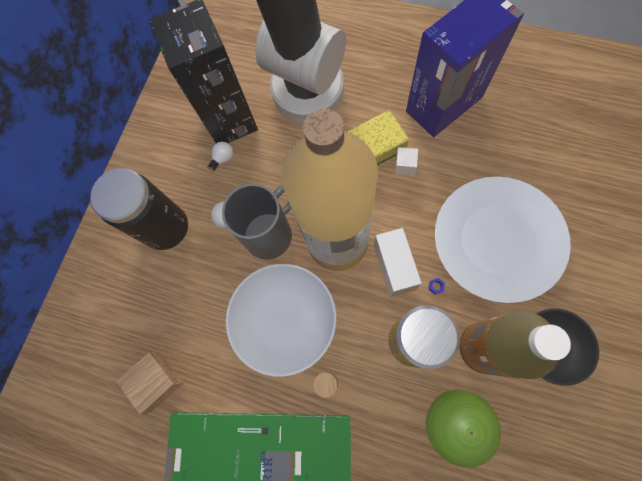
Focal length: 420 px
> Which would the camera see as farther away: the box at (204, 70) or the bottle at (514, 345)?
The box.
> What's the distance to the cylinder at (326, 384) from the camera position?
Roughly 522 mm.
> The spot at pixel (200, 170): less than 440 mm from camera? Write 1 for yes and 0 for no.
0
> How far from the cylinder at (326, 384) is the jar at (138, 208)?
Roughly 309 mm.
